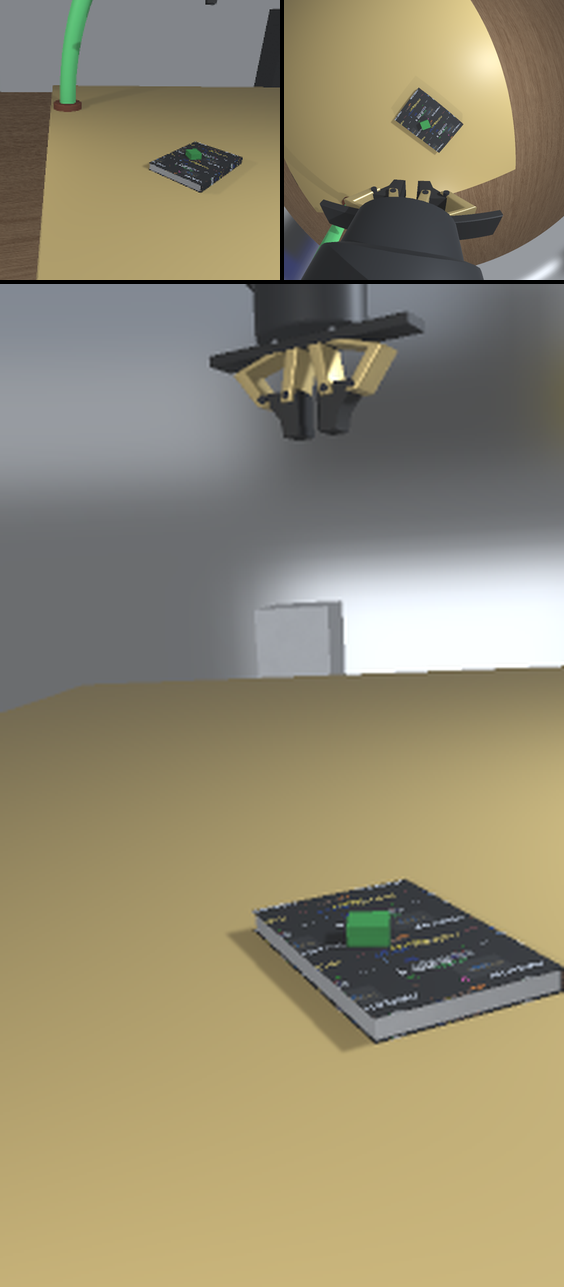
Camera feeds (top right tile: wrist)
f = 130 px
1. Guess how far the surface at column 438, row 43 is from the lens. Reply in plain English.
32.9 centimeters from the camera.
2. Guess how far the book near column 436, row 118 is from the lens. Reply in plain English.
38.4 centimeters from the camera.
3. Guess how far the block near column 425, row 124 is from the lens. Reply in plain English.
37.7 centimeters from the camera.
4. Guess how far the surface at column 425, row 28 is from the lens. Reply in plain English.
31.3 centimeters from the camera.
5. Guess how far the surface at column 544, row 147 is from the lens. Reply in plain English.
134.4 centimeters from the camera.
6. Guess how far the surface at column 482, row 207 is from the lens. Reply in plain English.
160.1 centimeters from the camera.
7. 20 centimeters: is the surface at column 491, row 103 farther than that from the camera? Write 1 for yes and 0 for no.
1
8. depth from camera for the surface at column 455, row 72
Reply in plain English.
Estimated at 35.7 centimeters.
